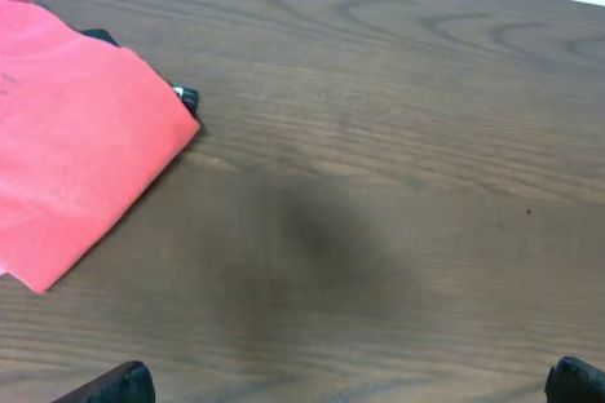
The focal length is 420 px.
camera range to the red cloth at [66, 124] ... 0.315 metres
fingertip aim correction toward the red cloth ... 0.216 metres to the left, 0.008 metres up
